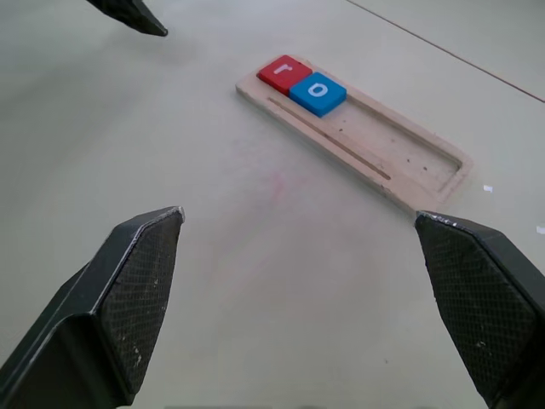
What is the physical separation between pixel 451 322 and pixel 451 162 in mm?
163

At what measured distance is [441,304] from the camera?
0.280ft

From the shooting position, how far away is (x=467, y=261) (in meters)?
0.074

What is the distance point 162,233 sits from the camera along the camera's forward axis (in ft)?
0.276

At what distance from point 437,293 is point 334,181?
131 millimetres

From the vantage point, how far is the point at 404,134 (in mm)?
229

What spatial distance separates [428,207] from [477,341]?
13.8 centimetres

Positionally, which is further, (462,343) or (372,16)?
(372,16)

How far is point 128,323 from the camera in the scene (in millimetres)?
65

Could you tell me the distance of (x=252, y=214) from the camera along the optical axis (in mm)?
203

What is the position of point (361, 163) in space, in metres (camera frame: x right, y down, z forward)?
(0.059, -0.026, 0.215)

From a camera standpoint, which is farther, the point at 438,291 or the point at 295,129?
the point at 295,129

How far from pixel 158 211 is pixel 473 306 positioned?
0.079 meters

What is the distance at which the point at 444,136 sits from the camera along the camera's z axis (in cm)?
22.8

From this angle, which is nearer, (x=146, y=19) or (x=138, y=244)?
(x=138, y=244)

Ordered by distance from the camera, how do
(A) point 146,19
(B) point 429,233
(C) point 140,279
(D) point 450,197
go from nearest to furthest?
(C) point 140,279 → (B) point 429,233 → (D) point 450,197 → (A) point 146,19

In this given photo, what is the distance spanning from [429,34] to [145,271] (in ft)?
1.052

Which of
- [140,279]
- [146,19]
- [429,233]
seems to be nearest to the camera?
[140,279]

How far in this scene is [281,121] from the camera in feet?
0.788

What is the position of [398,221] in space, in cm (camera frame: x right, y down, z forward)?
(7.6, 1.0, 19.5)

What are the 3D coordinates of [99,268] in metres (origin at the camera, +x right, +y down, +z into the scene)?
(-0.032, 0.012, 0.064)

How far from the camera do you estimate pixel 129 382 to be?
0.065 metres

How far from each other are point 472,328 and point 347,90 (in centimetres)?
21.1
